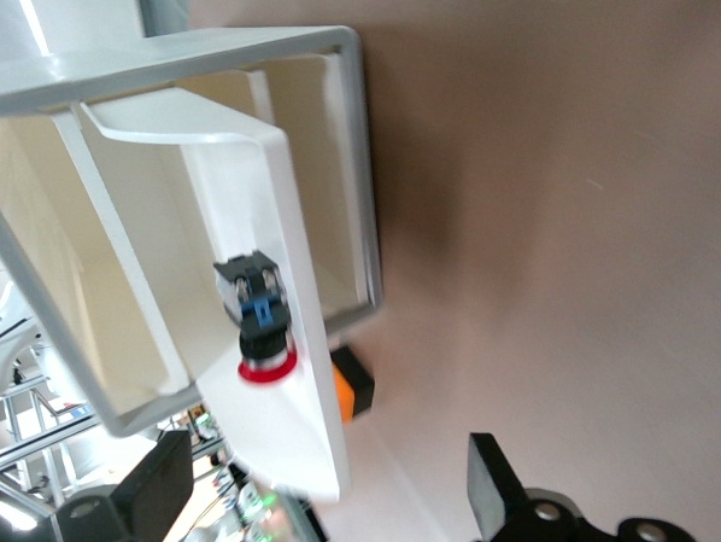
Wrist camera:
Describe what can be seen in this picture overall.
A pale plastic container with a grey rim and inner dividers is seen at an angle against a plain pinkish-brown surface. A dark part with a coloured ring at one end sits by a white panel. Dark gripper parts show along the bottom edge, with a cluttered, brightly lit area at the lower left.
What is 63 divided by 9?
Seven
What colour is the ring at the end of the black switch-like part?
Red
How far back from the lens is the spot at pixel (x=386, y=114)?
38.9 centimetres
Please tell me the depth of the button seen at (x=262, y=337) as seen from the camera.
27.6 centimetres
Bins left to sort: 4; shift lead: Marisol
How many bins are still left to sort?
4 bins
Check the photo: how much farther is the spot at pixel (x=146, y=366) than the spot at pixel (x=615, y=98)?
21.6 centimetres
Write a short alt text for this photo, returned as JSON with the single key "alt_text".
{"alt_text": "Tilted view of a divided plastic container with a small switch-like part, seen from above a robot gripper"}
